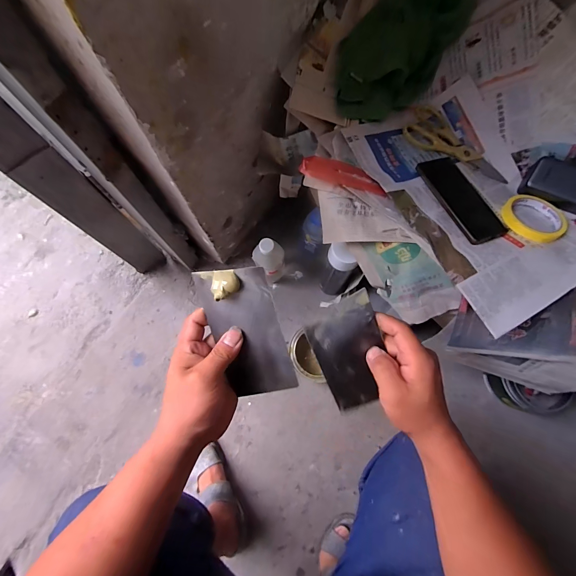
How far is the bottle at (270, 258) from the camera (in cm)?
74.0
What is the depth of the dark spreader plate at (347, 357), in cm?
33.8
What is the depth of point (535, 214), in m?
0.50
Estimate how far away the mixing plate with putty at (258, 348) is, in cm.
31.2
